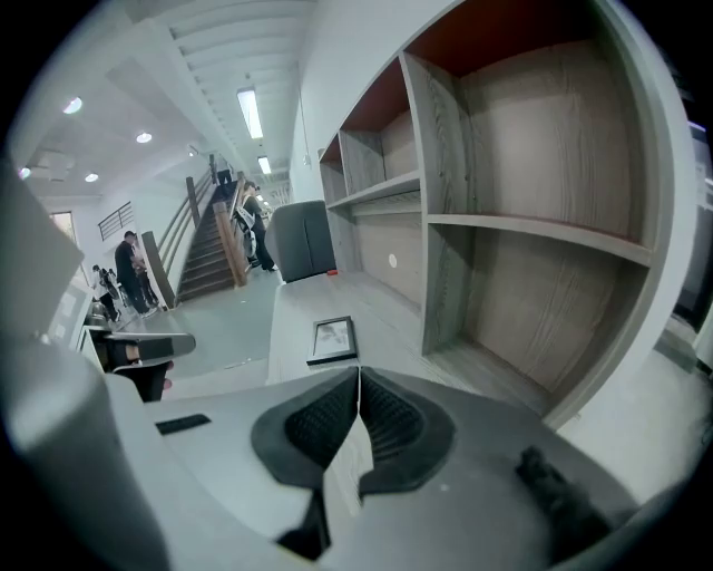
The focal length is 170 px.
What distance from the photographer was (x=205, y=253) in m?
2.630

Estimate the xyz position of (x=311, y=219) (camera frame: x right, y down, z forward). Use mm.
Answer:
(-247, -348, 817)

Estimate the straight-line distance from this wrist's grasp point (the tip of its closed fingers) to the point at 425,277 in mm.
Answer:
201

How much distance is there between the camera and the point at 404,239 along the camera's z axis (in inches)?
19.09

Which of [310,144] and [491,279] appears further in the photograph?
[310,144]

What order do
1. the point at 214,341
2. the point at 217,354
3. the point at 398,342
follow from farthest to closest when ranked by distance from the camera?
the point at 214,341, the point at 217,354, the point at 398,342

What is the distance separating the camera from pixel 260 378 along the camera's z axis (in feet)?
2.972

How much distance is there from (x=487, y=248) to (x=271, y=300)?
6.371 feet

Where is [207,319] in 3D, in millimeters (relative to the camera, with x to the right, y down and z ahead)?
(-1716, 373, 1510)

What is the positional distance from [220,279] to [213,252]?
2.439 feet

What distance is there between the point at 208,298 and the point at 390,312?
289.0cm

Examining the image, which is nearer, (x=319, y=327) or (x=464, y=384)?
(x=464, y=384)

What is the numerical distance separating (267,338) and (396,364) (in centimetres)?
114.4

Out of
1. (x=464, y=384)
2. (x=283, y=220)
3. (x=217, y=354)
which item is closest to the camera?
(x=464, y=384)

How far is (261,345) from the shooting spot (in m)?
1.081

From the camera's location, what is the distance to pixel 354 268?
0.865 meters

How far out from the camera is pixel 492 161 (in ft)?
0.633

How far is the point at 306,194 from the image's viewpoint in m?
1.933

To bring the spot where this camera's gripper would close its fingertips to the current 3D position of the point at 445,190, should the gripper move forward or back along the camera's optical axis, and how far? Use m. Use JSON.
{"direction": "forward", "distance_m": 0.109}

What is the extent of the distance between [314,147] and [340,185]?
0.862m

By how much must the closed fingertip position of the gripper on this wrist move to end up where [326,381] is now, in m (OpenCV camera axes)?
(-0.011, 0.000, -0.021)

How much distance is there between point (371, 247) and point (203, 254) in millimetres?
3701

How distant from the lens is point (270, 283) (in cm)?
227.6

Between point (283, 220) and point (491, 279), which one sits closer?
point (491, 279)

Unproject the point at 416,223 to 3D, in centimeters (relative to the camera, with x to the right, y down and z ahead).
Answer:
(15.1, -16.7, 42.0)

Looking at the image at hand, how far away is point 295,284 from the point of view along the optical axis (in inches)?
31.81

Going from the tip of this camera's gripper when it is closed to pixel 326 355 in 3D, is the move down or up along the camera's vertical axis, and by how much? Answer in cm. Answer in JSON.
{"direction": "down", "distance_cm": 10.0}
